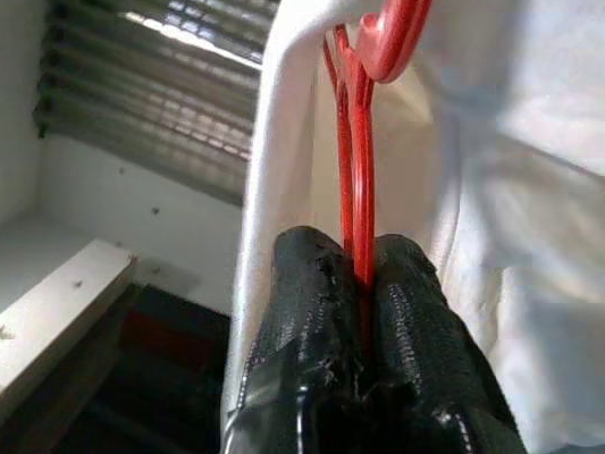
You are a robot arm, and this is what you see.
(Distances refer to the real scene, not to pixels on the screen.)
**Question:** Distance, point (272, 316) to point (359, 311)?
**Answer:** 1.4 cm

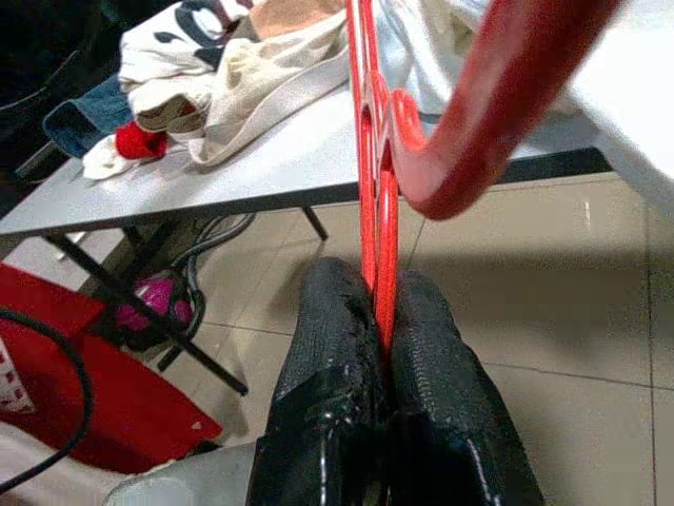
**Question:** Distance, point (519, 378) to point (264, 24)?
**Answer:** 75.4 cm

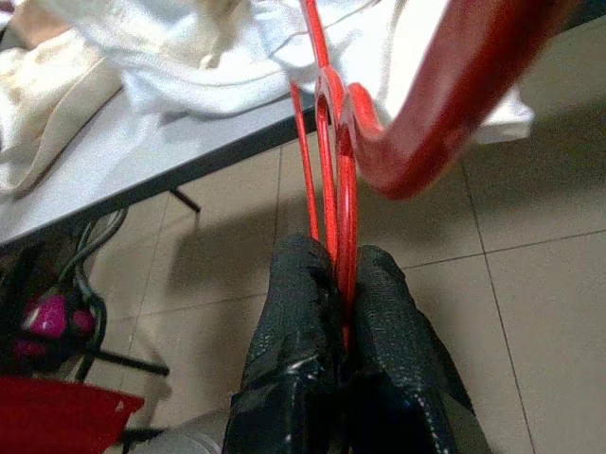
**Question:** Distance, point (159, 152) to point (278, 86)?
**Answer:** 10.3 cm

